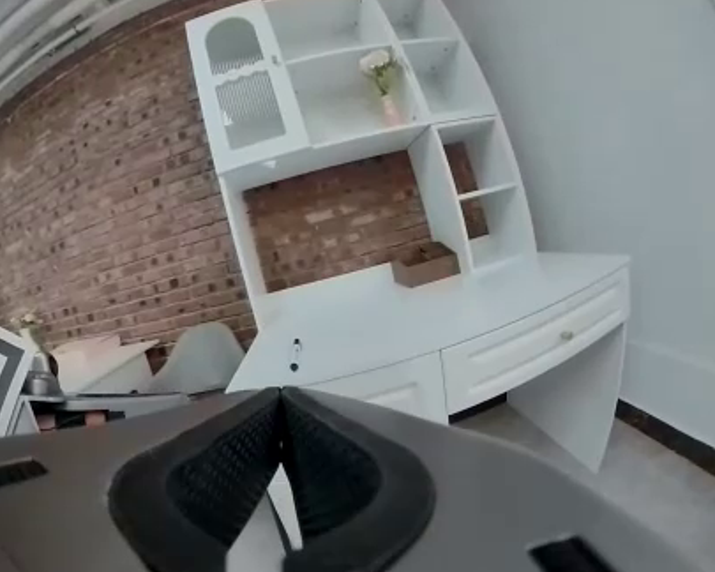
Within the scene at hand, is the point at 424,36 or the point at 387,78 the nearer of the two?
the point at 387,78

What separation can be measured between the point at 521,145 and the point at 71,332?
94.56 inches

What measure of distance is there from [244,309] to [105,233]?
79.0cm

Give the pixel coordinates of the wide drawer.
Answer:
(541,339)

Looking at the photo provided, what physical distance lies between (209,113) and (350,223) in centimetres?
68.2

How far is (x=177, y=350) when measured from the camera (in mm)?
908

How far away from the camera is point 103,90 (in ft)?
2.432

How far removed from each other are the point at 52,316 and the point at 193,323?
0.908m

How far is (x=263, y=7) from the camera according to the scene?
614mm

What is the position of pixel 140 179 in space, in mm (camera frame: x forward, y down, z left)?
(875, -478, 957)

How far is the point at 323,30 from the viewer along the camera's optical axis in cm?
86.9

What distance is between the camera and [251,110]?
67.2cm

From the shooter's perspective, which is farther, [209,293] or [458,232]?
[209,293]

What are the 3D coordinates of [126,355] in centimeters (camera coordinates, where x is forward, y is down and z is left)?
(78.7, 30.9, 88.0)

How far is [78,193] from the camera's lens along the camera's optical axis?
800 millimetres

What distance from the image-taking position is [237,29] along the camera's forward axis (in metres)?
0.613

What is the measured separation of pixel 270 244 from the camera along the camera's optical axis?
1.046 meters
